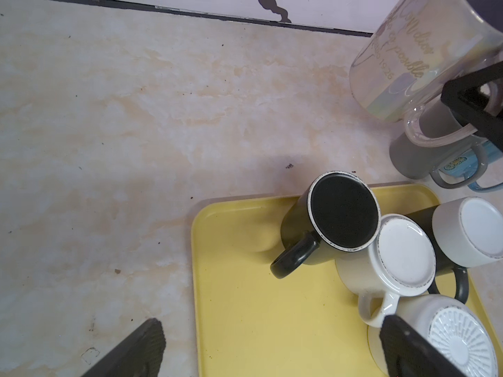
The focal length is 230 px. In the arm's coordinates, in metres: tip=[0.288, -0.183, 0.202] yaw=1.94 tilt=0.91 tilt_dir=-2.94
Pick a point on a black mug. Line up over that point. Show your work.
Black mug: pixel (331, 220)
Spot straight below the gripper: (235, 322)
Error right in the image: about 0.081 m
Error up in the image: about 0.084 m
Image right, in the arm's axes = (cos(yaw), sin(yaw)) = (cos(1.94), sin(1.94)) = (-0.361, 0.933)
Image up, in the arm's axes = (-sin(yaw), cos(yaw)) = (-0.933, -0.361)
Move = error right * image right + error up * image up = 0.081 * (-0.361, 0.933) + 0.084 * (-0.933, -0.361) = (-0.108, 0.045) m
New position = tip + move = (0.288, -0.183) + (-0.108, 0.045) = (0.180, -0.138) m
Length of the move = sqrt((-0.108)^2 + 0.045^2) = 0.117 m
Lined up before the move (within 0.02 m)? 0.117 >= 0.02, so no
